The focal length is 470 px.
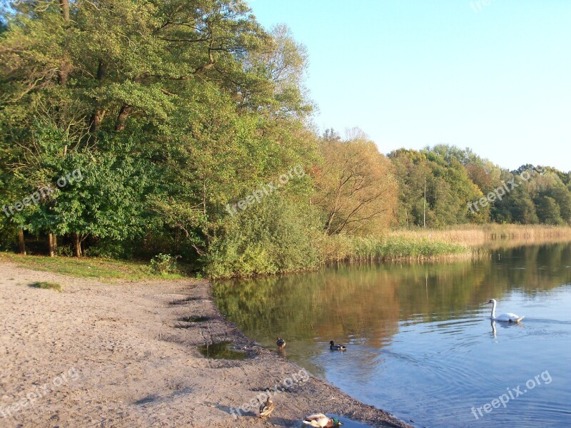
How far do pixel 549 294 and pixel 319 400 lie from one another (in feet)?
58.9

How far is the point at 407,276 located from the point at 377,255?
9.21m

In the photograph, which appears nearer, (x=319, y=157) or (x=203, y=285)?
(x=203, y=285)

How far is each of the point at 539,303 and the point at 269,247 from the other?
49.1 feet

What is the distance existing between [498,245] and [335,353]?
51233 mm

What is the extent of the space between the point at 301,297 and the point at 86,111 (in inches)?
624

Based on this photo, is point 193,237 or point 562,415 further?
point 193,237

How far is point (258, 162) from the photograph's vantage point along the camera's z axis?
28203 mm

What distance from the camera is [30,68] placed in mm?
23969

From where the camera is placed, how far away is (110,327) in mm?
13484

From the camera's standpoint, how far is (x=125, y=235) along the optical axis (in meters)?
25.6

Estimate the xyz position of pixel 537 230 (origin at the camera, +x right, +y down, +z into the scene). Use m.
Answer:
(37.70, 2.40, 69.62)

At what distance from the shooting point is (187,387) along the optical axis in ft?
30.0

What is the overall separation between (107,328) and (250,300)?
357 inches

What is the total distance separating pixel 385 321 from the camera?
17422 millimetres

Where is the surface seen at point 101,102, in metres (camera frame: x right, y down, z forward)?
(-10.31, -6.26, 26.12)

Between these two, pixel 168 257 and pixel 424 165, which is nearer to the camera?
pixel 168 257

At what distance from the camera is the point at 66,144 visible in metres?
24.8

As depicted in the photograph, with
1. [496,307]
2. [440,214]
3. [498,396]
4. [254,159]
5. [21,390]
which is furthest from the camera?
[440,214]

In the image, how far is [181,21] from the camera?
28.0 meters

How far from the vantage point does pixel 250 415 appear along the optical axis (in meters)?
7.98

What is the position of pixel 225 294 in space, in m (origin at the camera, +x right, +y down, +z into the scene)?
(-2.96, 3.97, 22.86)

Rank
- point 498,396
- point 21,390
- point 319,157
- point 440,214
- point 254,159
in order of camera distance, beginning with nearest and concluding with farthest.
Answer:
point 21,390 → point 498,396 → point 254,159 → point 319,157 → point 440,214
